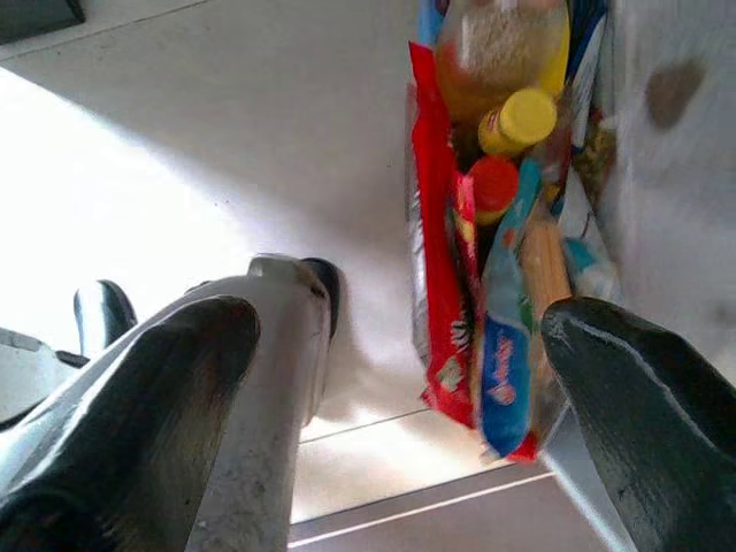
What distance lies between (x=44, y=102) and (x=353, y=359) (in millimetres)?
519

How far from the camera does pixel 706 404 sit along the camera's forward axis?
0.06 metres

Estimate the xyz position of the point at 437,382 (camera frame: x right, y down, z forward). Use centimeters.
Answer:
(4.0, 6.5, 27.1)

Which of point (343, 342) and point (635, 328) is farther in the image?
point (343, 342)

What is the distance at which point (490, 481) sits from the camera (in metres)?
0.67

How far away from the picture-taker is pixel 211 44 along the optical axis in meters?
0.59

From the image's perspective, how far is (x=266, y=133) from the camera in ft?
1.97

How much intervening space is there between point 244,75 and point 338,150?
15.2cm

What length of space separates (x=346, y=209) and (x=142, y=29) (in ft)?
1.12

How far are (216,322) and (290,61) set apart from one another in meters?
0.58

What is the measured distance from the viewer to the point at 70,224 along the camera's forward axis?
0.61 m

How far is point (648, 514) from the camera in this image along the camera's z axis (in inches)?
2.79

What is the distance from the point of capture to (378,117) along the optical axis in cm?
59.8

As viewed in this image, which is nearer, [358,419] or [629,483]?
[629,483]

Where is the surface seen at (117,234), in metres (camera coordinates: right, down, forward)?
(-0.331, -0.048, 0.610)

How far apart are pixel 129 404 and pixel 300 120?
0.58m

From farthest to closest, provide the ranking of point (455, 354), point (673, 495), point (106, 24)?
point (106, 24)
point (455, 354)
point (673, 495)

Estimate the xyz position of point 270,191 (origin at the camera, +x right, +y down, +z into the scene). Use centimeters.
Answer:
(-12.9, -10.3, 60.9)

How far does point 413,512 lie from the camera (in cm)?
66.9

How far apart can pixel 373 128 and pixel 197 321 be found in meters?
0.56

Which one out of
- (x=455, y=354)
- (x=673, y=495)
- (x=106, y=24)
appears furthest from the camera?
(x=106, y=24)

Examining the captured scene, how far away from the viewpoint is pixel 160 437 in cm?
6.2

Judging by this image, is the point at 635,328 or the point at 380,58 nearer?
the point at 635,328
